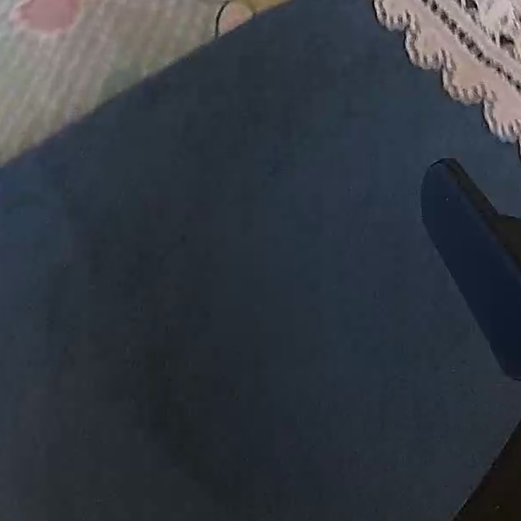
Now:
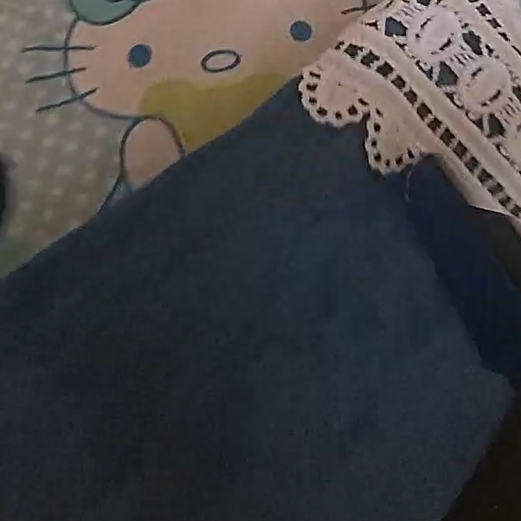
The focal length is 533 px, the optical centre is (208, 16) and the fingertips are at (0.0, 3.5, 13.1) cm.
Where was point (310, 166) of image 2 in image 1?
[337, 21]
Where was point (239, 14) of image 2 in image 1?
out of view
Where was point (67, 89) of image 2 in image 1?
out of view
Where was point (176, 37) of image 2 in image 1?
out of view
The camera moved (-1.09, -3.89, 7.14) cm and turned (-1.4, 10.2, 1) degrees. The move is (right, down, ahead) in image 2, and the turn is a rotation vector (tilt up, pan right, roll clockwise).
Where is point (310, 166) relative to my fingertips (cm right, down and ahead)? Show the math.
Match in image 1: (337, 21)
Lens distortion: small
Without the rotation = (337, 21) rotated by (1.4, -10.2, -1) degrees = (240, 7)
Disparity in y = 7 - 166 = -159 px
Pixels from centre = 7 - 16 = -9 px
Depth = (focal length × move down - pixels from centre × move ahead) / disparity = (533 × (-3.89) - (-9) × 7.14) / (-159) = (-2073.37 - (-64.26)) / (-159) = -2009.11 / (-159) = 12.6 cm
Right of the camera ≈ 2.5 cm
Down from the camera ≈ 3.7 cm
Offset = (right, down, depth) - fingertips = (2.5, 3.7, 12.6) - (0.0, 3.5, 13.1) = (2.5, 0.2, -0.5) cm
Between the fingers? maybe
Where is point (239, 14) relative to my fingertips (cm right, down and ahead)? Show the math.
Match in image 1: out of view, so can't triangulate
Depth ≈ 15.8 cm
Right of the camera = (x - centre x) × depth / focal length = (239 - 208) × 15.8 / 533 = 0.9 cm
Down from the camera = (y - centre y) × depth / focal length = (14 - 16) × 15.8 / 533 = -0.1 cm
Offset = (right, down, depth) - fingertips = (0.9, -0.1, 15.8) - (0.0, 3.5, 13.1) = (0.9, -3.6, 2.7) cm
Between the fingers? no
